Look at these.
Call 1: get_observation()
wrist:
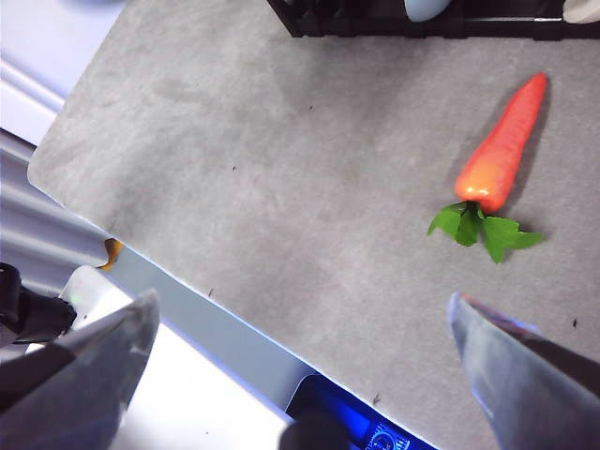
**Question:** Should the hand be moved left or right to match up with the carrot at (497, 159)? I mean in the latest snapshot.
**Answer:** right

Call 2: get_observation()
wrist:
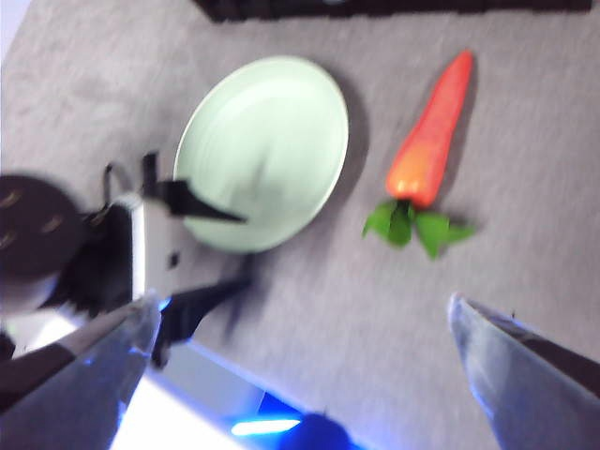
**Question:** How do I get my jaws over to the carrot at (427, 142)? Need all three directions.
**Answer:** 3.7 inches to the right / 0.5 inches up / 8.6 inches forward

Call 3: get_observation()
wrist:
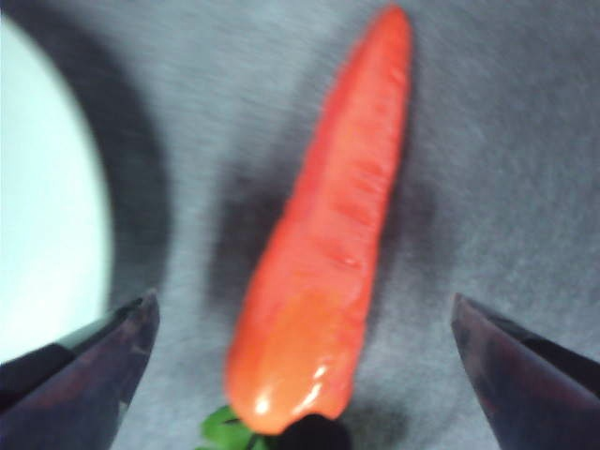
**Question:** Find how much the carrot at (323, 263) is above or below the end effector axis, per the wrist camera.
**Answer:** 0.6 inches up

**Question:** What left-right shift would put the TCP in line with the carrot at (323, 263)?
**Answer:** 0.2 inches to the right

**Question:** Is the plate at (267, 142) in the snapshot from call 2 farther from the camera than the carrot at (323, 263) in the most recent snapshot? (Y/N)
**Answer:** Y

